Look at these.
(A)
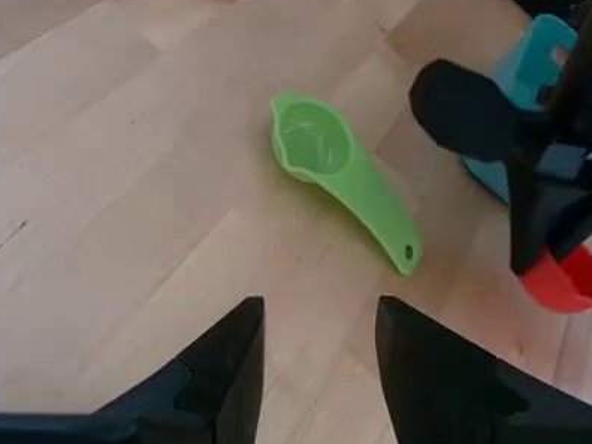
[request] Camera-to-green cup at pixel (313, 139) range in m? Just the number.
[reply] 0.307
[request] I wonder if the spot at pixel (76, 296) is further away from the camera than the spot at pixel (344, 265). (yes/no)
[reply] No
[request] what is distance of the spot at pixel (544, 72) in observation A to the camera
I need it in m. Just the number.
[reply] 0.435
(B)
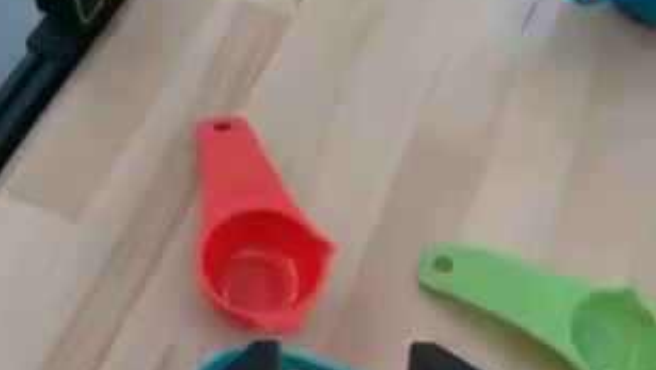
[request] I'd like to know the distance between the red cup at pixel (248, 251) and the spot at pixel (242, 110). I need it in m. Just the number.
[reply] 0.094
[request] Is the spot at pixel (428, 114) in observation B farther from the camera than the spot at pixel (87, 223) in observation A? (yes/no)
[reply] Yes
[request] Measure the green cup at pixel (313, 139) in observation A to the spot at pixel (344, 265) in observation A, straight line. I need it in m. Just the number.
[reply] 0.081
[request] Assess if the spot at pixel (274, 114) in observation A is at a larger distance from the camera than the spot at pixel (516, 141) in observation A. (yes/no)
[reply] Yes
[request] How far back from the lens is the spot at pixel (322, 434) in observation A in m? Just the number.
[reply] 0.246
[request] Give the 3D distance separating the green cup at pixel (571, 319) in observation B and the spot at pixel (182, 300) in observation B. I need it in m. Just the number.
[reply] 0.199
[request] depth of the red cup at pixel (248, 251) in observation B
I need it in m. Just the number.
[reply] 0.356
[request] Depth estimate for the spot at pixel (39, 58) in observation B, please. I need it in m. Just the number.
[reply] 0.397
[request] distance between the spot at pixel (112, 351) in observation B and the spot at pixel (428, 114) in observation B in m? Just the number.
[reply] 0.232
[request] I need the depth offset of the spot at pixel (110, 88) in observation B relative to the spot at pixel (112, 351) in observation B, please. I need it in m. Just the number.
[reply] 0.074
